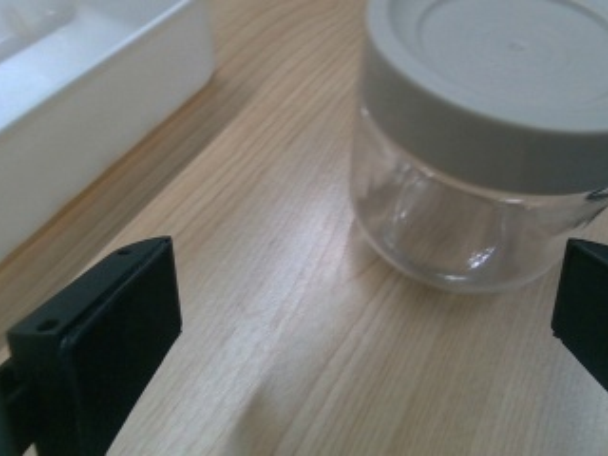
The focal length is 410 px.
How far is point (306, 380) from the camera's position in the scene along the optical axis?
137 mm

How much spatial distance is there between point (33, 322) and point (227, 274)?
9.9 centimetres

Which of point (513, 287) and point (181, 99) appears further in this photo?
point (181, 99)

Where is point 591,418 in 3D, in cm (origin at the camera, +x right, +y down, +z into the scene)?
(9.1, 6.0, 12.3)

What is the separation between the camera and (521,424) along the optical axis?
0.124 m

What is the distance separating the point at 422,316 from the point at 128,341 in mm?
104

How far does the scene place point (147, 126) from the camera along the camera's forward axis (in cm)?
19.2

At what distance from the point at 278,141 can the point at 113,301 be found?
5.59 inches

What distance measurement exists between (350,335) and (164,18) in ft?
0.467

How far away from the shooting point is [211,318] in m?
0.152

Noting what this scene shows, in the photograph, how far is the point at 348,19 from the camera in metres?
0.257

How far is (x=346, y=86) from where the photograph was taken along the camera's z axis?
0.221 metres

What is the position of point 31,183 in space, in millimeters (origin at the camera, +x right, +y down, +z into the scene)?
(-97, -16, 153)

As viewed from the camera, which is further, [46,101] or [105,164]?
[105,164]

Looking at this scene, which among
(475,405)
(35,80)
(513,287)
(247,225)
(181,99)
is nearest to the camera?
(475,405)

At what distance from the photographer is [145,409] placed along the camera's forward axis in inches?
5.35

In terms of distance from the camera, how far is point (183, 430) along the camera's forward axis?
132 mm

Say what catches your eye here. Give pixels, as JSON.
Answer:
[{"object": "jar", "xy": [508, 143]}]
